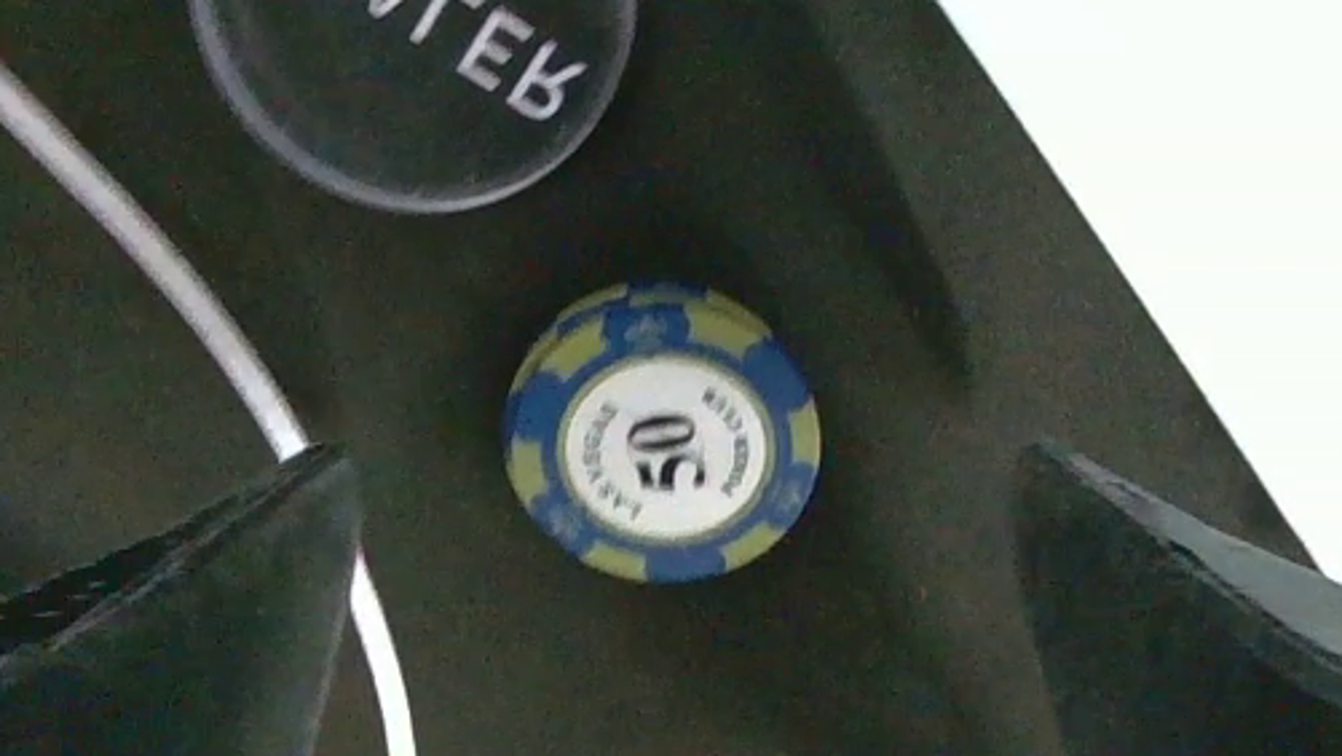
Prompt: width of the chip at (662, 446) (centimeters)? Number only.
Response: 4.1

Prompt: Tell me the distance from the viewpoint to the chip at (662, 446). Measure in centimeters. Number only.
Response: 15.0

